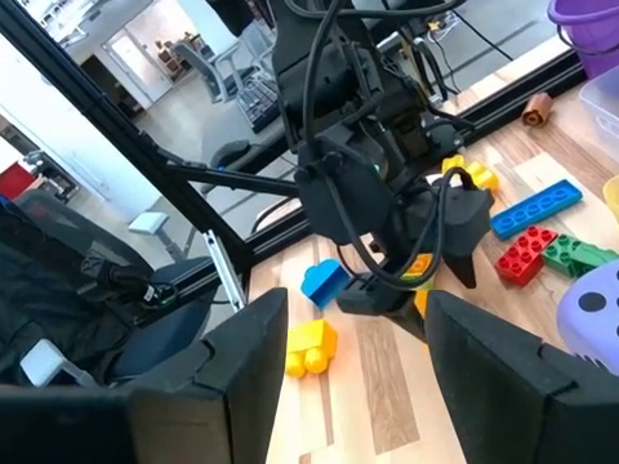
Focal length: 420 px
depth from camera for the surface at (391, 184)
34.6 centimetres, roughly.
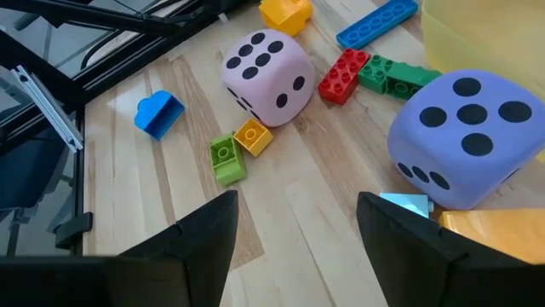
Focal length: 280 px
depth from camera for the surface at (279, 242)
27.4 centimetres, roughly.
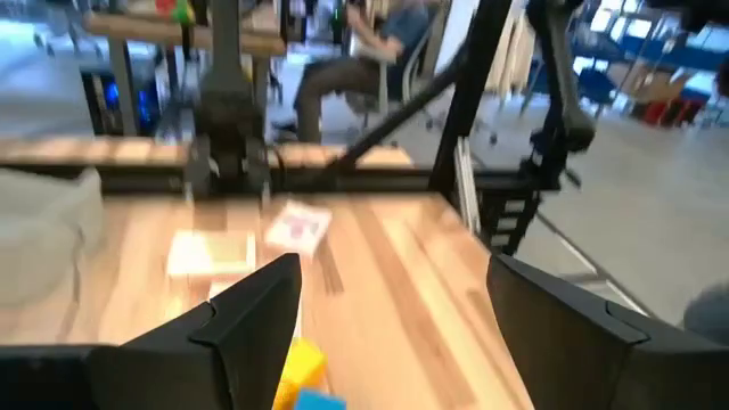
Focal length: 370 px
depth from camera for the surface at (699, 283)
207.0 centimetres, roughly.
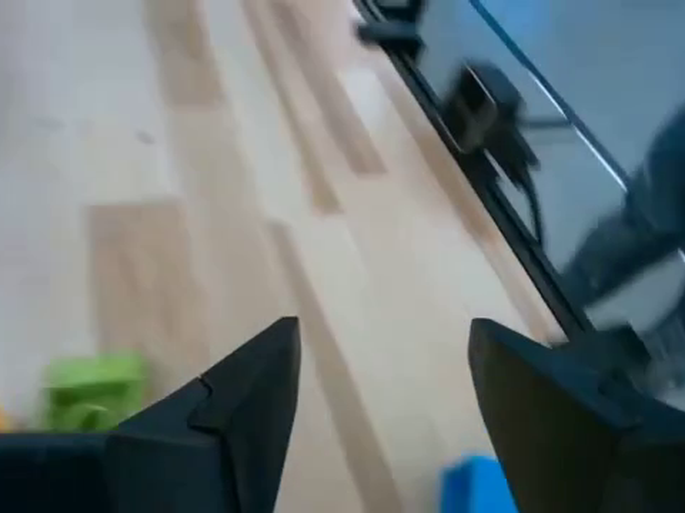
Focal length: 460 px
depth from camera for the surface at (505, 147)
29.0 centimetres, roughly.
